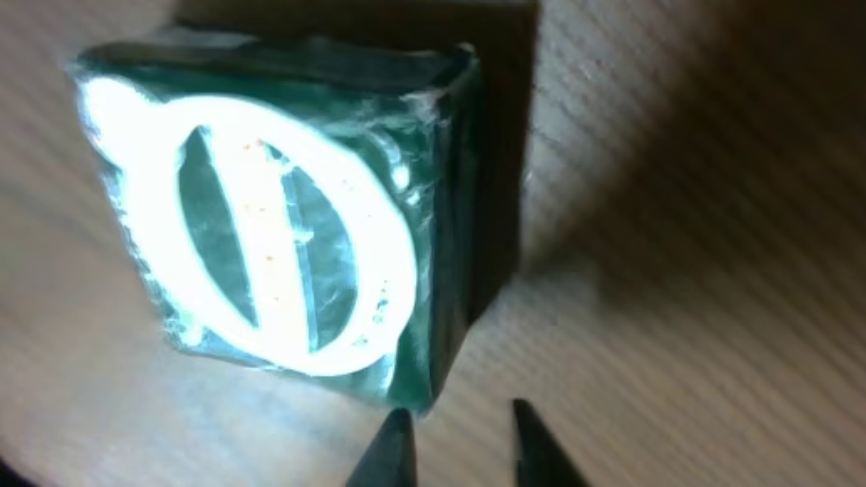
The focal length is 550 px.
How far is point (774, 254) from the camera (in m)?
0.091
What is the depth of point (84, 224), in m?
0.141
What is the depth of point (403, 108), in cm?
7.5
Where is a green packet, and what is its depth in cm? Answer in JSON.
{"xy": [287, 150], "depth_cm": 8.1}
